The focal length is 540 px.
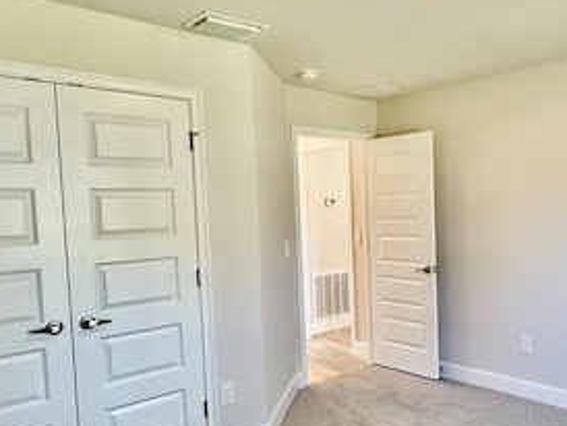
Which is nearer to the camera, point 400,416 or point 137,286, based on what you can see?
point 137,286

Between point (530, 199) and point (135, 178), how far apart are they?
256 cm

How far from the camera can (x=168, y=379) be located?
3.15 meters

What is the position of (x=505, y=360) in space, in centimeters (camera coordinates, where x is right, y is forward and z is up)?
(172, 389, -116)

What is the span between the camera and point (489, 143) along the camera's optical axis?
396 cm

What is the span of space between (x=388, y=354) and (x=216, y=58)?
9.62ft

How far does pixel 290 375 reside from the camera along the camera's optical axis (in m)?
4.31

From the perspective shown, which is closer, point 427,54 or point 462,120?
point 427,54

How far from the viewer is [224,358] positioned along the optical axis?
3.34 meters

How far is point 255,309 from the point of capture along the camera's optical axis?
3496 mm

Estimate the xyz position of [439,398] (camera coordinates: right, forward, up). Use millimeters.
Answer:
(1188, 3907, -1414)

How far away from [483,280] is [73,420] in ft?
9.26

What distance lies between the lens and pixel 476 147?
4069 mm

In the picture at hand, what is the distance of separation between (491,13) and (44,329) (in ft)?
8.62

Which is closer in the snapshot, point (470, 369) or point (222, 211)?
point (222, 211)

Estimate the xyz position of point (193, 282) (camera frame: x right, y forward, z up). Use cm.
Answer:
(-45, 324, -40)

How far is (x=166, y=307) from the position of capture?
316 centimetres

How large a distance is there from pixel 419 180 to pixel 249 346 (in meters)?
1.95

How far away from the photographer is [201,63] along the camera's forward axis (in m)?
3.29

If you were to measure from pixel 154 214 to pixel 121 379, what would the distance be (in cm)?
86

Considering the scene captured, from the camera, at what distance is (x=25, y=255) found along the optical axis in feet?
9.22
